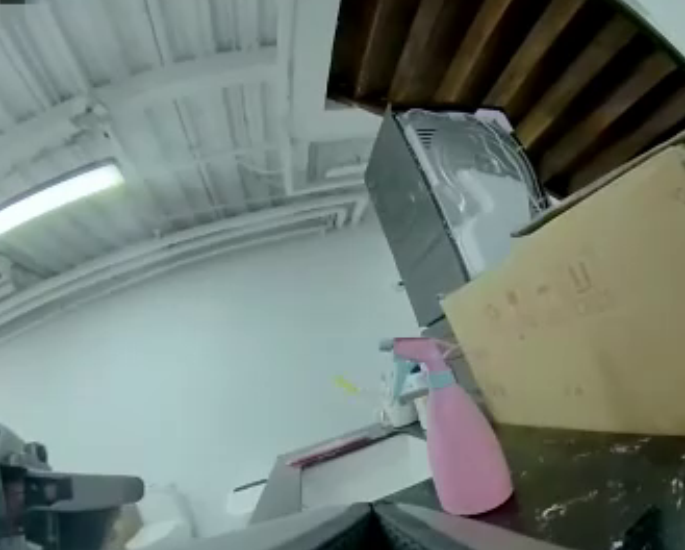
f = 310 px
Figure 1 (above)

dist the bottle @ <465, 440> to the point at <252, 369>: 8.5 ft.
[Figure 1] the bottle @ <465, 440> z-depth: 0.9 ft.
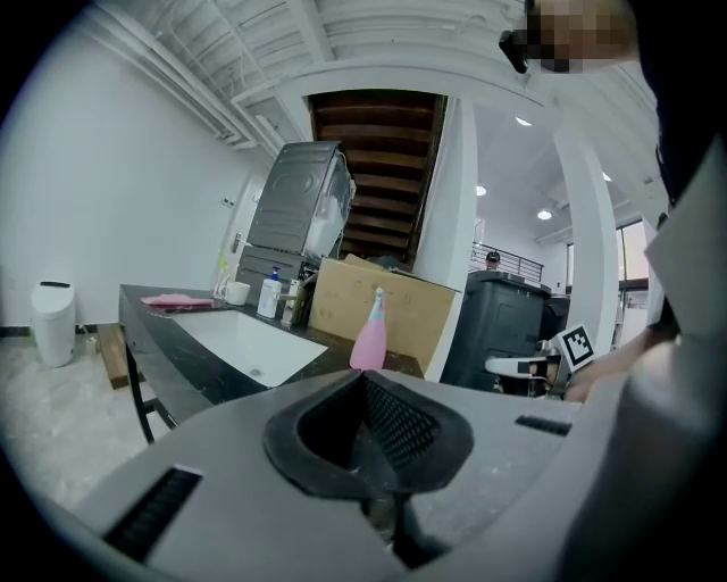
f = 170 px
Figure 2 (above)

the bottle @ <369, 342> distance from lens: 1.3 ft.
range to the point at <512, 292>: 2.7 ft.
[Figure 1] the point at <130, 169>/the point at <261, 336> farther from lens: The point at <261, 336>.
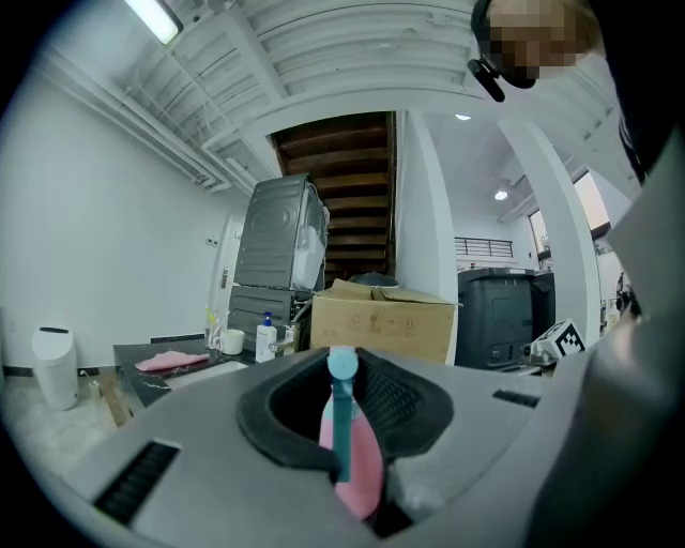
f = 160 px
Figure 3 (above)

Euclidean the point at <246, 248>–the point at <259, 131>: 4.2 ft.
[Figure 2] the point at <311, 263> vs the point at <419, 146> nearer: The point at <311, 263>.
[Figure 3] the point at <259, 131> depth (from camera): 4.0 ft.
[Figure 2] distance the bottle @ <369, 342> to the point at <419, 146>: 6.4 ft.
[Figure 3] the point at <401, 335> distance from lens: 1.7 ft.
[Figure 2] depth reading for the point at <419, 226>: 7.1 ft.
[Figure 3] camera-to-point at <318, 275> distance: 4.1 ft.
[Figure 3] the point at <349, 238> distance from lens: 8.1 ft.
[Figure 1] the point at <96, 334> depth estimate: 8.4 ft.
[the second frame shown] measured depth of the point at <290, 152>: 3.4 ft.
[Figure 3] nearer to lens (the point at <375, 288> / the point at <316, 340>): The point at <316, 340>.
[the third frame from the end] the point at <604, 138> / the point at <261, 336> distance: 9.9 ft.
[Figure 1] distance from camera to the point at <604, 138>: 5.4 ft.
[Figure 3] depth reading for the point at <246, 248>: 3.4 ft.
